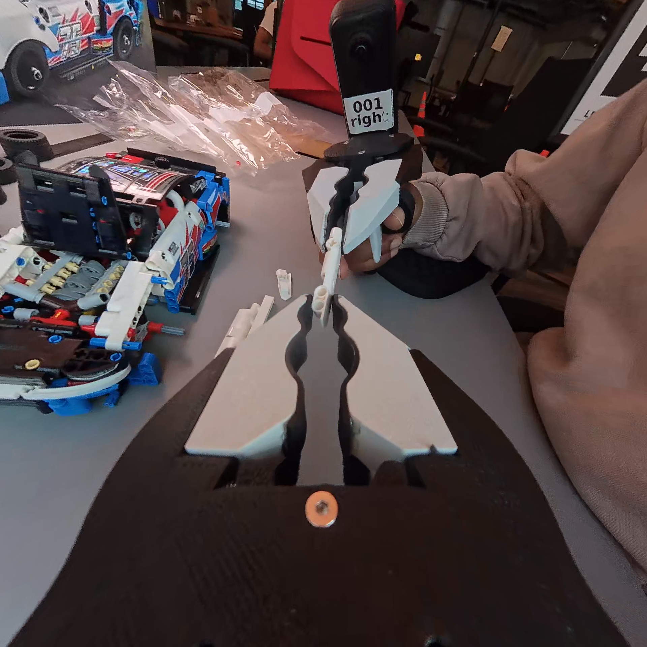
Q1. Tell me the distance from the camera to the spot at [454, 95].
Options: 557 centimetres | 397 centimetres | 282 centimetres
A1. 397 centimetres

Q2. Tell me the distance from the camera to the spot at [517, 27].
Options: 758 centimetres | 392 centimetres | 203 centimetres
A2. 392 centimetres

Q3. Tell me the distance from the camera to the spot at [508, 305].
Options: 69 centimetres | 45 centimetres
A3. 45 centimetres

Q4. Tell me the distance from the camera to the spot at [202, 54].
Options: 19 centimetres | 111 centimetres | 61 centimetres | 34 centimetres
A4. 111 centimetres

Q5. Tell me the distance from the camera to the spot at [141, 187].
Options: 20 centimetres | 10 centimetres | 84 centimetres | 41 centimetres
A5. 20 centimetres

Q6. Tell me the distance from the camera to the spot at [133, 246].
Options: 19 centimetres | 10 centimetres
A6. 19 centimetres

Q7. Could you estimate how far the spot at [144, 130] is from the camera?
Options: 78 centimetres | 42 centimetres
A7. 42 centimetres

